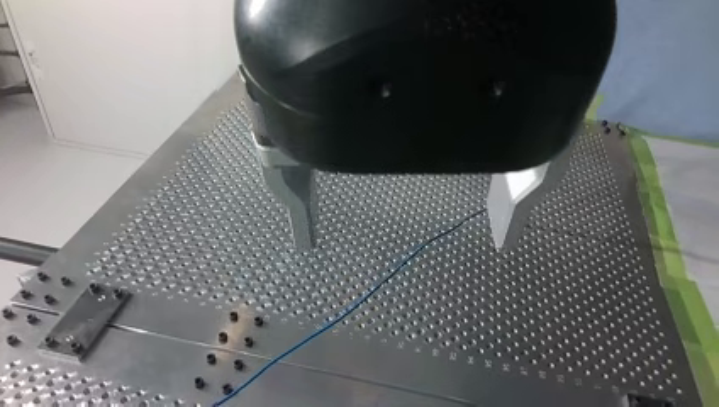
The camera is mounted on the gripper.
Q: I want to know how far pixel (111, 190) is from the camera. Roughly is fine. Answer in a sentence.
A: It's roughly 186 centimetres from the lens.
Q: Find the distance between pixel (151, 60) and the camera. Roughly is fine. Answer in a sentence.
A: Pixel (151, 60) sits about 171 centimetres away.
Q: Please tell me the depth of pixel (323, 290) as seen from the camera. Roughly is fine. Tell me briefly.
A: Somewhere near 65 centimetres.
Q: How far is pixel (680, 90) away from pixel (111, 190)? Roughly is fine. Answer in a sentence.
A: That's roughly 178 centimetres.
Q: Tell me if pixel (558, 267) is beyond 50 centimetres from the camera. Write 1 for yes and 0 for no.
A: 1
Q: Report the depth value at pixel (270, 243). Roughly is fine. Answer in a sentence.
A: That's 70 centimetres.
